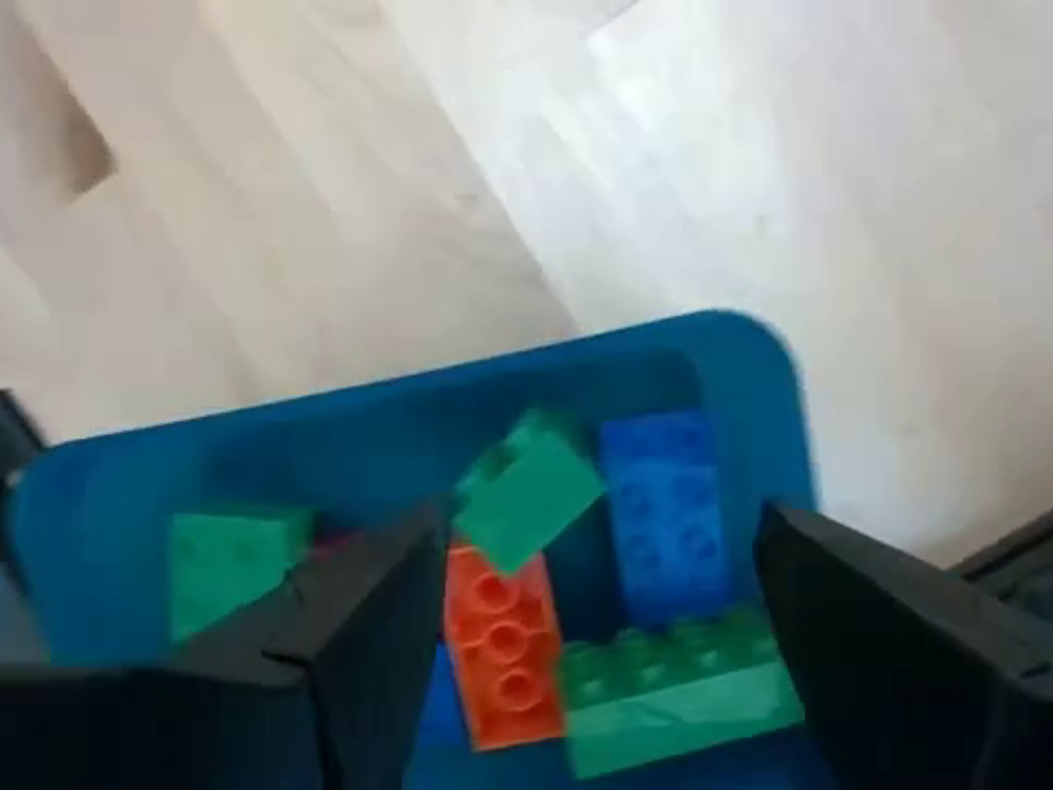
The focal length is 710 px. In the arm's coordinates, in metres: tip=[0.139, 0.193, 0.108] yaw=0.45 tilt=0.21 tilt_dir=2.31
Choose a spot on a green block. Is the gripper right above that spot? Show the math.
Green block: pixel (529, 486)
Spot straight below the gripper: (601, 400)
Gap right in the image ≈ -0.017 m
Gap up in the image ≈ -0.010 m
Image right, in the arm's axes = (cos(yaw), sin(yaw)) = (cos(0.45), sin(0.45)) = (0.900, 0.435)
Image up, in the arm's axes = (-sin(yaw), cos(yaw)) = (-0.435, 0.900)
Move = gap right × image right + gap up × image up = -0.017 × (0.900, 0.435) + (-0.010) × (-0.435, 0.900) = (-0.011, -0.016) m
Target = tip + move = (0.139, 0.193) + (-0.011, -0.016) = (0.128, 0.177) m
Distance to move = √((-0.011)² + (-0.016)²) = 0.019 m
Lined up (within 0.02 m)? 0.019 < 0.02, so yes
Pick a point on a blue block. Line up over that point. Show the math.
Blue block: pixel (657, 448)
Spot straight below the gripper: (601, 400)
Gap right in the image ≈ 0.016 m
Gap up in the image ≈ -0.011 m
Image right, in the arm's axes = (cos(yaw), sin(yaw)) = (cos(0.45), sin(0.45)) = (0.900, 0.435)
Image up, in the arm's axes = (-sin(yaw), cos(yaw)) = (-0.435, 0.900)
Move = gap right × image right + gap up × image up = 0.016 × (0.900, 0.435) + (-0.011) × (-0.435, 0.900) = (0.019, -0.003) m
Target = tip + move = (0.139, 0.193) + (0.019, -0.003) = (0.158, 0.190) m
Distance to move = √(0.019² + (-0.003)²) = 0.019 m
Already lined up (within 0.02 m)? 0.019 < 0.02, so yes
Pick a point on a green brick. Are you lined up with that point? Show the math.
Green brick: pixel (238, 547)
Spot straight below the gripper: (601, 400)
Gap right in the image ≈ -0.099 m
Gap up in the image ≈ -0.034 m
Image right, in the arm's axes = (cos(yaw), sin(yaw)) = (cos(0.45), sin(0.45)) = (0.900, 0.435)
Image up, in the arm's axes = (-sin(yaw), cos(yaw)) = (-0.435, 0.900)
Move = gap right × image right + gap up × image up = -0.099 × (0.900, 0.435) + (-0.034) × (-0.435, 0.900) = (-0.074, -0.074) m
Target = tip + move = (0.139, 0.193) + (-0.074, -0.074) = (0.065, 0.119) m
Distance to move = √((-0.074)² + (-0.074)²) = 0.105 m
Lined up (within 0.02 m)? 0.105 ≥ 0.02, so no
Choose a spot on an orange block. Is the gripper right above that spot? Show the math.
Orange block: pixel (501, 613)
Spot straight below the gripper: (601, 400)
Gap right in the image ≈ -0.028 m
Gap up in the image ≈ -0.059 m
Image right, in the arm's axes = (cos(yaw), sin(yaw)) = (cos(0.45), sin(0.45)) = (0.900, 0.435)
Image up, in the arm's axes = (-sin(yaw), cos(yaw)) = (-0.435, 0.900)
Move = gap right × image right + gap up × image up = -0.028 × (0.900, 0.435) + (-0.059) × (-0.435, 0.900) = (0.000, -0.065) m
Target = tip + move = (0.139, 0.193) + (0.000, -0.065) = (0.139, 0.128) m
Distance to move = √(0.000² + (-0.065)²) = 0.065 m
Lined up (within 0.02 m)? 0.065 ≥ 0.02, so no
